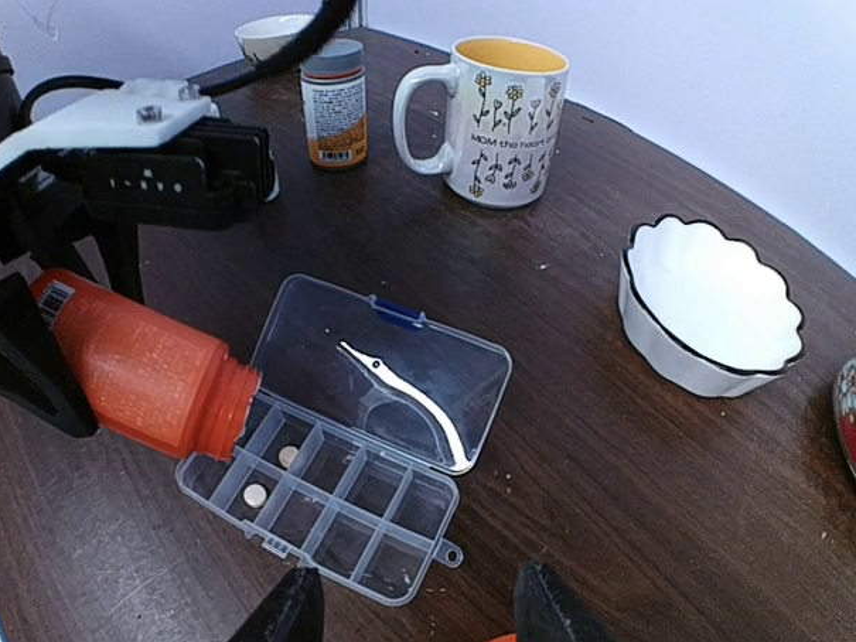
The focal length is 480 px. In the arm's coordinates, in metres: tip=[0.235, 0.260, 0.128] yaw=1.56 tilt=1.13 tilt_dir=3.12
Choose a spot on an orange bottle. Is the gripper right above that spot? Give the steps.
Orange bottle: pixel (163, 383)
Going straight down, the gripper lands at: (414, 637)
Offset right in the picture ≈ -0.092 m
Offset up in the picture ≈ 0.072 m
Picture right, in the arm's axes = (cos(yaw), sin(yaw)) = (cos(1.56), sin(1.56)) = (0.011, 1.000)
Picture up, in the arm's axes = (-sin(yaw), cos(yaw)) = (-1.000, 0.011)
Move = offset right × picture right + offset up × picture up = -0.092 × (0.011, 1.000) + 0.072 × (-1.000, 0.011) = (-0.073, -0.091) m
New position = tip + move = (0.235, 0.260) + (-0.073, -0.091) = (0.162, 0.169) m
Length of the move = √((-0.073)² + (-0.091)²) = 0.117 m
Lined up (within 0.02 m)? 0.117 ≥ 0.02, so no
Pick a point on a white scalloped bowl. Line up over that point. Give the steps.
White scalloped bowl: pixel (709, 316)
Going straight down, the gripper lands at: (414, 637)
Offset right in the picture ≈ 0.211 m
Offset up in the picture ≈ 0.182 m
Picture right, in the arm's axes = (cos(yaw), sin(yaw)) = (cos(1.56), sin(1.56)) = (0.011, 1.000)
Picture up, in the arm's axes = (-sin(yaw), cos(yaw)) = (-1.000, 0.011)
Move = offset right × picture right + offset up × picture up = 0.211 × (0.011, 1.000) + 0.182 × (-1.000, 0.011) = (-0.180, 0.213) m
New position = tip + move = (0.235, 0.260) + (-0.180, 0.213) = (0.055, 0.473) m
Length of the move = √((-0.180)² + 0.213²) = 0.279 m
Lined up before the move (within 0.02 m)? 0.279 ≥ 0.02, so no
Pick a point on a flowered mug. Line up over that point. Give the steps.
Flowered mug: pixel (505, 84)
Going straight down, the gripper lands at: (414, 637)
Offset right in the picture ≈ 0.063 m
Offset up in the picture ≈ 0.290 m
Picture right, in the arm's axes = (cos(yaw), sin(yaw)) = (cos(1.56), sin(1.56)) = (0.011, 1.000)
Picture up, in the arm's axes = (-sin(yaw), cos(yaw)) = (-1.000, 0.011)
Move = offset right × picture right + offset up × picture up = 0.063 × (0.011, 1.000) + 0.290 × (-1.000, 0.011) = (-0.289, 0.066) m
New position = tip + move = (0.235, 0.260) + (-0.289, 0.066) = (-0.054, 0.326) m
Length of the move = √((-0.289)² + 0.066²) = 0.296 m
Lined up before the move (within 0.02 m)? 0.296 ≥ 0.02, so no
